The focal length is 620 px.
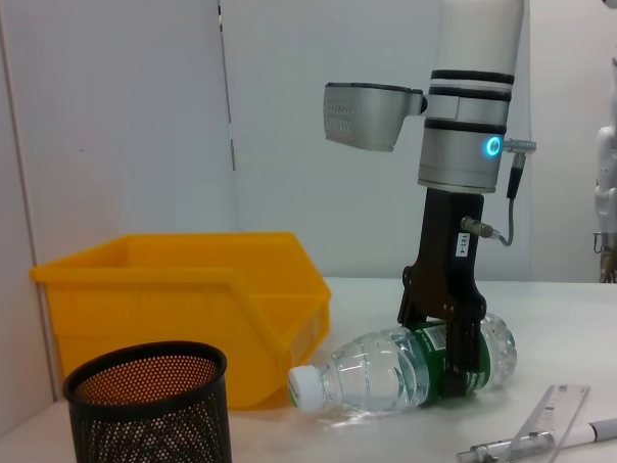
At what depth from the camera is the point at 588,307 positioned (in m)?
0.684

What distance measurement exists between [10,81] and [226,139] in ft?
1.283

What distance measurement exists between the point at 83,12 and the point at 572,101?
2018mm

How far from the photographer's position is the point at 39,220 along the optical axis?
1.712 feet

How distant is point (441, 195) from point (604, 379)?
0.704ft

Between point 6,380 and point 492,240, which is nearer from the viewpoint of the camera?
point 6,380

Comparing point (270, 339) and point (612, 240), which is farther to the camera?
point (612, 240)

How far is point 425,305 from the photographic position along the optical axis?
473 millimetres

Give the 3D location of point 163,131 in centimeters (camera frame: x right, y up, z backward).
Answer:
(-16.5, 11.5, -71.1)

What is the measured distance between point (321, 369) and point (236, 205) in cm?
47.6

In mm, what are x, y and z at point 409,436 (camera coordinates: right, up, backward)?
(71, -145, -443)

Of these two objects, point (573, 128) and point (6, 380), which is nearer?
point (6, 380)

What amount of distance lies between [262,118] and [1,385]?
0.498 meters

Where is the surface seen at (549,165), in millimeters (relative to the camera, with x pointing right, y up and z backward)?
(874, 242, -2294)

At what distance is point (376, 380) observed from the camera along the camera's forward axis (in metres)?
0.451

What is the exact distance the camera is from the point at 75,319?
1.694 ft

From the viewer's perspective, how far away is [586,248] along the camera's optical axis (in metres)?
2.329

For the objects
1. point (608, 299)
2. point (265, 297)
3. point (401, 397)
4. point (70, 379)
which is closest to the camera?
point (70, 379)

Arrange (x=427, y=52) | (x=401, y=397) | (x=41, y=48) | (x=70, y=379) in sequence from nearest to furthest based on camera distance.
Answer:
(x=70, y=379), (x=401, y=397), (x=41, y=48), (x=427, y=52)

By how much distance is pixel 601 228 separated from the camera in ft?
7.156

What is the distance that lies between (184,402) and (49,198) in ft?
0.998

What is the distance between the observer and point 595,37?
7.102 ft

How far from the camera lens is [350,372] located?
0.450 m
